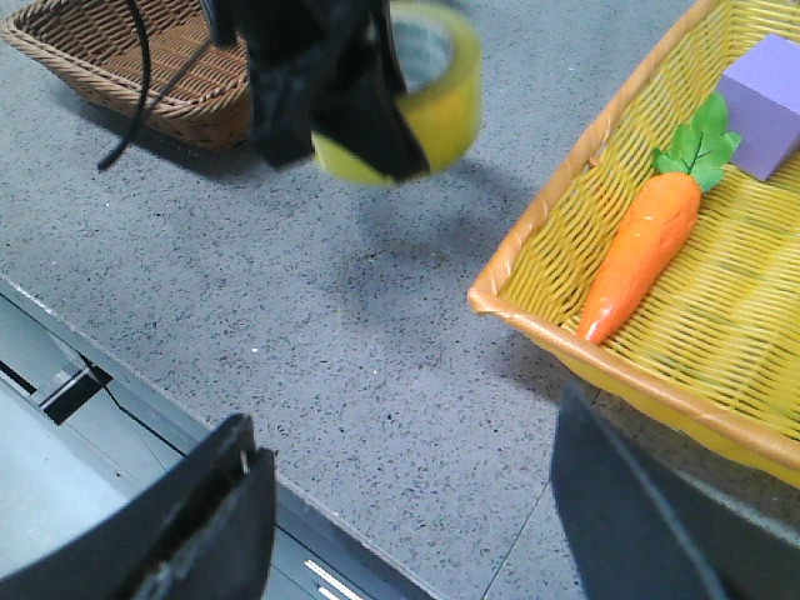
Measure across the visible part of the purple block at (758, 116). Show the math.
Real size ≈ 8.8 cm
Opposite edges: (758, 44), (758, 178)
Size in pixels = 178 − 44 = 134 px
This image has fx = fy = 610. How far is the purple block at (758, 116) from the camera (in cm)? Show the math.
Depth = focal length × real size / size in pixels = 610 × 8.8 / 134 = 40.1 cm
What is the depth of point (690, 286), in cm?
37.1
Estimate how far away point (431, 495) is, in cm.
30.3
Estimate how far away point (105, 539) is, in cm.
7.4
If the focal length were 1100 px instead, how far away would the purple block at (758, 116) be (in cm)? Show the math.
Depth = focal length × real size / size in pixels = 1100 × 8.8 / 134 = 72.2 cm
